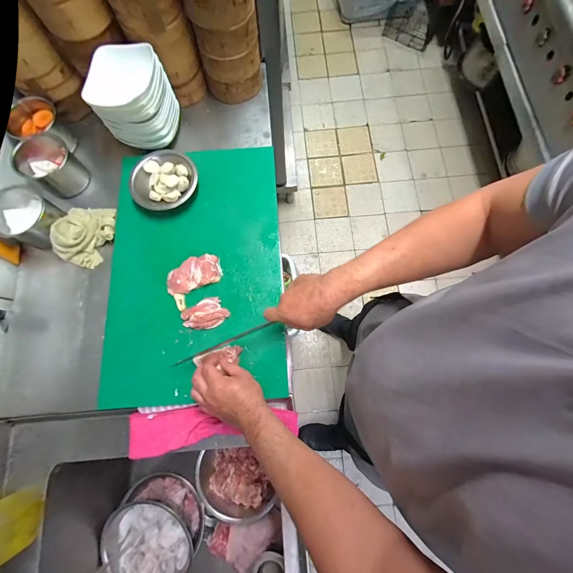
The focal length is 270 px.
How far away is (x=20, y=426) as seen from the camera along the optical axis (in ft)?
1.873

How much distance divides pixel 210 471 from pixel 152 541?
0.190 metres

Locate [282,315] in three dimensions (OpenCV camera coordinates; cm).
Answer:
(-0.7, 4.9, 46.1)

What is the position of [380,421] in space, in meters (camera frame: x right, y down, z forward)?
(0.106, 0.151, 0.307)

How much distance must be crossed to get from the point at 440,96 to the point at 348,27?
805mm

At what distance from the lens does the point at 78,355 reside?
1.910 ft

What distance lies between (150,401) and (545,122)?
161.3 centimetres

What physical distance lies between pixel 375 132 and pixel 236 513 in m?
1.976

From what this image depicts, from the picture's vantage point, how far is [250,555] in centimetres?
75.3

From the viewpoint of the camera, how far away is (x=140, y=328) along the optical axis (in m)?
0.587

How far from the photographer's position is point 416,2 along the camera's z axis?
1.788 meters

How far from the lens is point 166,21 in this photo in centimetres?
56.0

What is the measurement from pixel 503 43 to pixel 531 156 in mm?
545

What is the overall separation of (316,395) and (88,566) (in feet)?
3.115

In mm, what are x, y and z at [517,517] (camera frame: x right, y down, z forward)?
(134, 133, 158)

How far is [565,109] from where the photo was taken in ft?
3.243

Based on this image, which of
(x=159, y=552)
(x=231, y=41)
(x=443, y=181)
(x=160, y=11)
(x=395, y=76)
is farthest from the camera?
(x=395, y=76)

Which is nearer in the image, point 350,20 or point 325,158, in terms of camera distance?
point 325,158

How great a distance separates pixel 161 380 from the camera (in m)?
0.548

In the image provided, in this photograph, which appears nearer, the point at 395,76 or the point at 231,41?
the point at 231,41

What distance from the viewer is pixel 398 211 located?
1.582 meters

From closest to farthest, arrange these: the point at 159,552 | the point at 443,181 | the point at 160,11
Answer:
the point at 160,11 < the point at 159,552 < the point at 443,181

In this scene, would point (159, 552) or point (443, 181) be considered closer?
point (159, 552)
